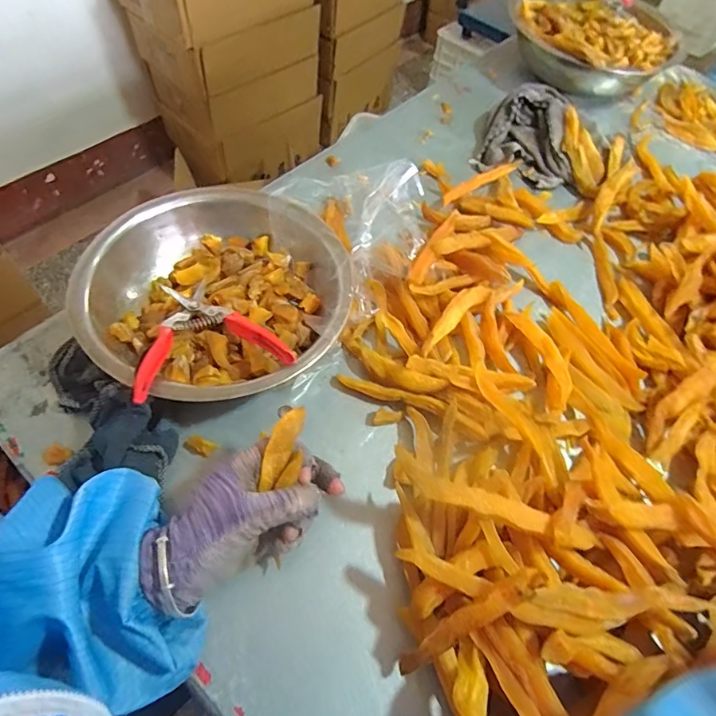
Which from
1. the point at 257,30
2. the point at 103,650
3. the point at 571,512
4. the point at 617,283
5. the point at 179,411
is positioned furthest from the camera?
the point at 257,30

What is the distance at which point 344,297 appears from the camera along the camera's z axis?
470 millimetres

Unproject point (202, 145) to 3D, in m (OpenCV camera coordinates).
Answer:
(-0.512, -0.702, 1.544)

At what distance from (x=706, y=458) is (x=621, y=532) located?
0.138m

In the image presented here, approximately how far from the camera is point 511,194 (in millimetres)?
624

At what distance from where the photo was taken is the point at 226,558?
32.9 cm

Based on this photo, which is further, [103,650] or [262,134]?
[262,134]

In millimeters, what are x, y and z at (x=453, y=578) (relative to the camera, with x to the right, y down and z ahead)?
(68, 158, 336)

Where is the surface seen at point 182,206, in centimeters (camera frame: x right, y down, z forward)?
(-19.3, -16.7, 51.2)

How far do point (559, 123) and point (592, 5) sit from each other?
0.339 m

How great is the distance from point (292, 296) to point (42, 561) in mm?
315

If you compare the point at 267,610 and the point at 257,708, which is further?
the point at 267,610

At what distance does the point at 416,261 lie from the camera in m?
0.532

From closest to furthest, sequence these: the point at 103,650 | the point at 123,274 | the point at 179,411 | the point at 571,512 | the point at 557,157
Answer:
the point at 103,650, the point at 571,512, the point at 179,411, the point at 123,274, the point at 557,157

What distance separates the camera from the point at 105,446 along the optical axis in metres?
0.399

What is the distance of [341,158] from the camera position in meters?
0.659

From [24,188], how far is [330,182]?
49.54 inches

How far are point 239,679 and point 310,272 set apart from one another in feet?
1.250

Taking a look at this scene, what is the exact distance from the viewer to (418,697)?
1.157 feet

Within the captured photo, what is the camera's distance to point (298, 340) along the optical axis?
0.475m

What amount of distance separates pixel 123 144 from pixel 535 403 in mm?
1593

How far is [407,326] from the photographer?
20.24 inches

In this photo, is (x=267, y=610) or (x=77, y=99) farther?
(x=77, y=99)
